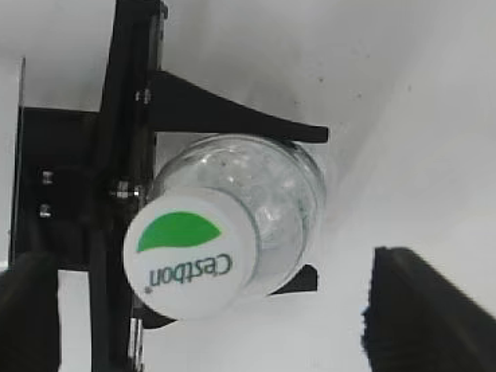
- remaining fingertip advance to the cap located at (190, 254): 3 centimetres
